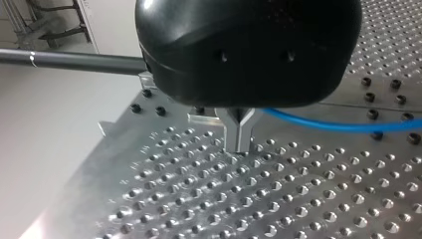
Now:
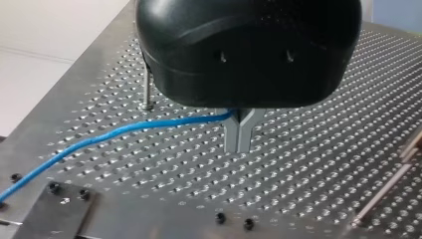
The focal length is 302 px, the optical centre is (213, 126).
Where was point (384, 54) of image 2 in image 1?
out of view
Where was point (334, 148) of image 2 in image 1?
out of view
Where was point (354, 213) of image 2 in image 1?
out of view
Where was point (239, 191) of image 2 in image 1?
[376, 67]
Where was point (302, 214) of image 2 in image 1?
out of view
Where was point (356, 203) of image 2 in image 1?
out of view
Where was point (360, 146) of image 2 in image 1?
out of view
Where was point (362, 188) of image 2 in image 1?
out of view
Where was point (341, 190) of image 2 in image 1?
out of view
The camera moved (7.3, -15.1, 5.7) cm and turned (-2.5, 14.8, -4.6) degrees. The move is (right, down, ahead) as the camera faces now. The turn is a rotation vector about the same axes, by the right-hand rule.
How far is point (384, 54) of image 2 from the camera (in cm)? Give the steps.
In image 1: out of view, so can't triangulate
Depth ~ 69.0 cm
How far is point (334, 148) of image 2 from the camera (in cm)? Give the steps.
In image 1: out of view, so can't triangulate
Depth ~ 43.0 cm
